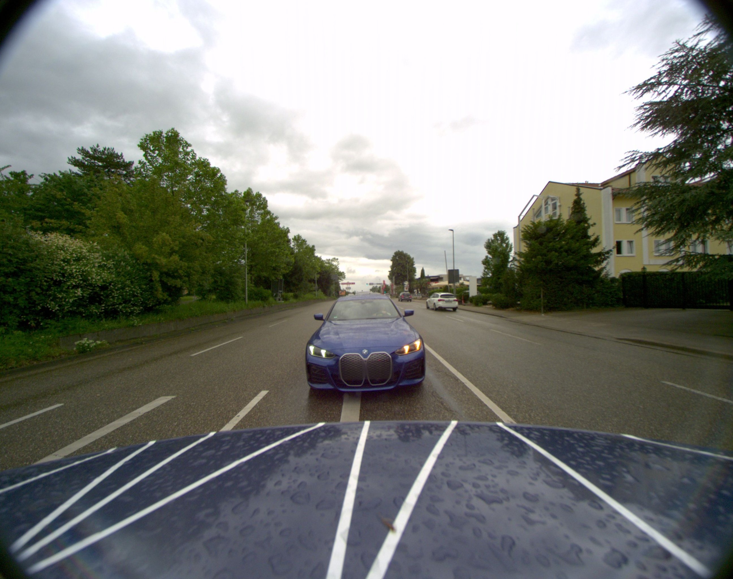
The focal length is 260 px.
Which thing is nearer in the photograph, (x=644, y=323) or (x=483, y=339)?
(x=483, y=339)

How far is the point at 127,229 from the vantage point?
1110 cm

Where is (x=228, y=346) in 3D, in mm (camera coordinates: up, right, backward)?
(-1850, -4789, -8849)

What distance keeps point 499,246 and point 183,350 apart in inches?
1775

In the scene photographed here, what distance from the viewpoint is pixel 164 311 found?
13.9 metres

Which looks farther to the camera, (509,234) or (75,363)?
(509,234)

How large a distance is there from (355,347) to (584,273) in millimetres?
18536

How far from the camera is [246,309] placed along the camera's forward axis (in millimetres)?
19125

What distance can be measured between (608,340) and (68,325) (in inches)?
691

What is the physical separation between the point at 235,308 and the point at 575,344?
1817cm

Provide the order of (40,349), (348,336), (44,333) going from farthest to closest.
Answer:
(44,333) → (40,349) → (348,336)

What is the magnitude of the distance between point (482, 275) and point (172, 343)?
4457 centimetres

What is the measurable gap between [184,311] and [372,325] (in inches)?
542

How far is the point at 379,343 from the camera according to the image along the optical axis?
3753 millimetres

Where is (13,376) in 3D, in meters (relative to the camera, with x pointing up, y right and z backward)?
(-1.96, -8.28, -6.01)

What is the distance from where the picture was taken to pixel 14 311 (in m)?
6.89

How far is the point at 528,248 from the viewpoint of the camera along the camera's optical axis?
1709cm

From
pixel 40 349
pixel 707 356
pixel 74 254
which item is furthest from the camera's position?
pixel 74 254

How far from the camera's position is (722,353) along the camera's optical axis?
20.9 ft

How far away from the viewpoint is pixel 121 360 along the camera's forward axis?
757 centimetres

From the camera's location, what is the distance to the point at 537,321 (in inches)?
543

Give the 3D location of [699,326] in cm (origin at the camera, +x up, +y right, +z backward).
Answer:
(-124, 1215, -943)

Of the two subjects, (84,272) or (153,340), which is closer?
(84,272)
